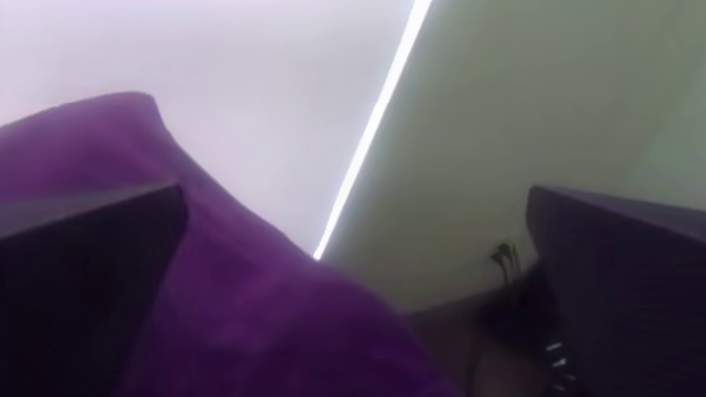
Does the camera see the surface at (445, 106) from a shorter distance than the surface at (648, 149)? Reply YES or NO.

YES

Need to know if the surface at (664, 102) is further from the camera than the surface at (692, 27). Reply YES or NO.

YES

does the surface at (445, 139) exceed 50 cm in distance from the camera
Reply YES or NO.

YES

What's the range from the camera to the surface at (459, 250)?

Looks like 130.9 cm.

